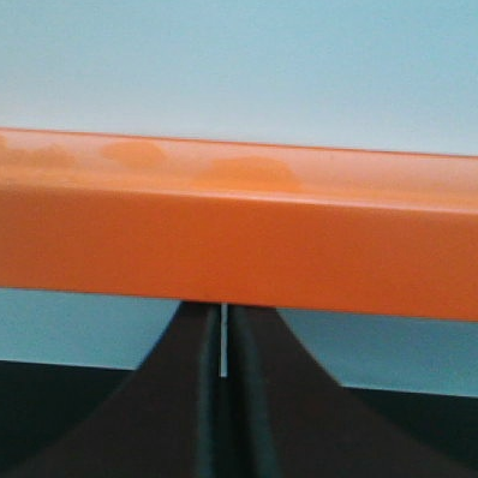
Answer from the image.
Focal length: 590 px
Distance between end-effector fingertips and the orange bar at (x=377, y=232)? approximately 4.1 cm
